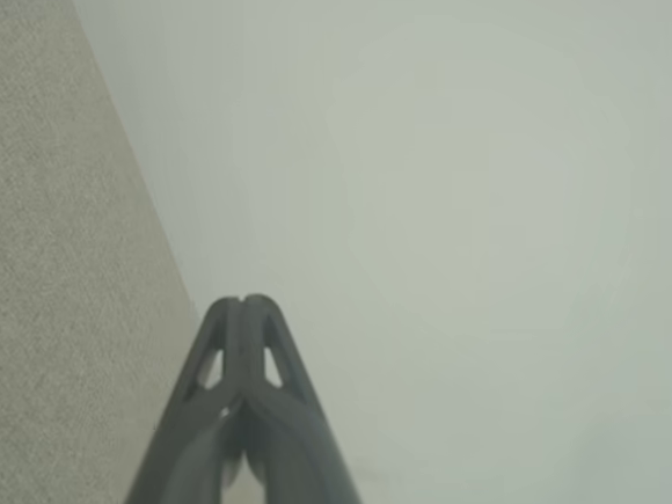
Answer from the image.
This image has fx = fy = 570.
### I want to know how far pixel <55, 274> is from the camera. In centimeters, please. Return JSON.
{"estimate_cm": 23.5}

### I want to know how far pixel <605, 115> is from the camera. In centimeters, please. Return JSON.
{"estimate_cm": 53.9}

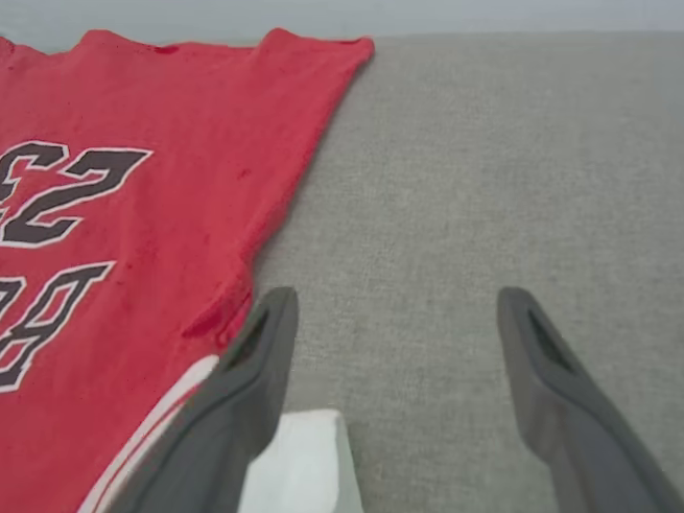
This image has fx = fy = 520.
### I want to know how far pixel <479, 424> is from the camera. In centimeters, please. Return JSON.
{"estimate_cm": 16.8}

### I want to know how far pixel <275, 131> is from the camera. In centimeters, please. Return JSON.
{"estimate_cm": 29.9}

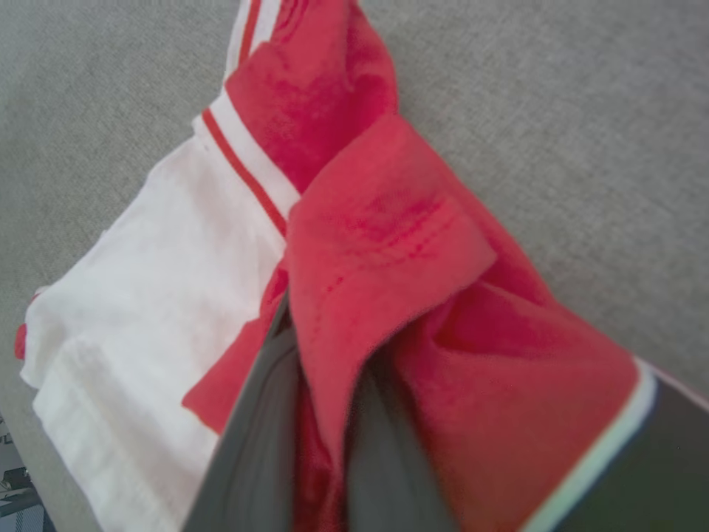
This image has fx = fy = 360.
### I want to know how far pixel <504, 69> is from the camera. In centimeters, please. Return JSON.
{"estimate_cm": 10.6}

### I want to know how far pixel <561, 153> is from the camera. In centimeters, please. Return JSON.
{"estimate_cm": 9.9}

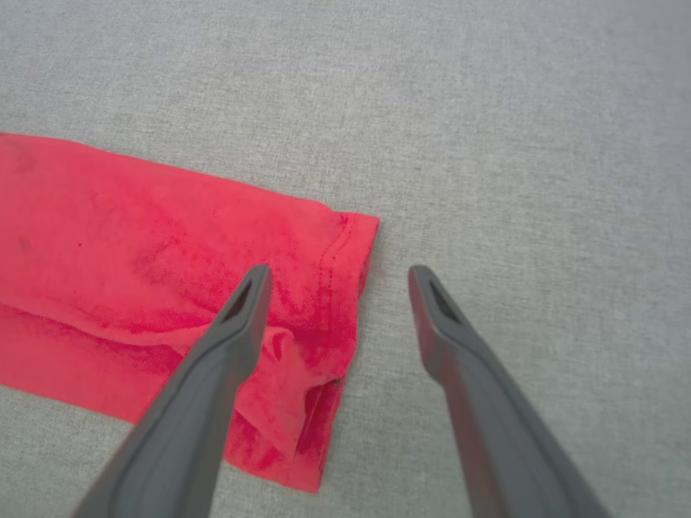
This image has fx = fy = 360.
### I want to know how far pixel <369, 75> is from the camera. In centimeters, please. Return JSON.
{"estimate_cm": 21.0}

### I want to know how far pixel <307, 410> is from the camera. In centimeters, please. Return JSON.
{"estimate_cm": 15.6}

